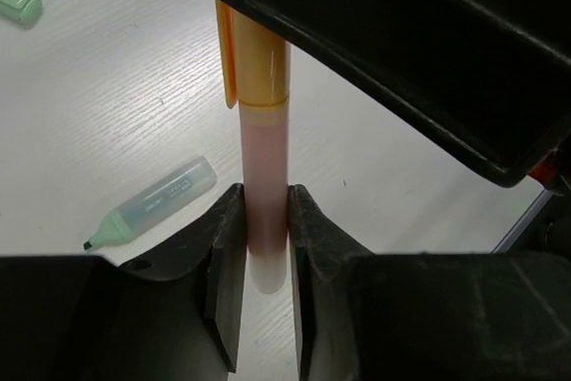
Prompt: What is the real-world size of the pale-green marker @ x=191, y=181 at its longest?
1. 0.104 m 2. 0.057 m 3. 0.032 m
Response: 1

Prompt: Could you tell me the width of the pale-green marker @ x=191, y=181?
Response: 0.025 m

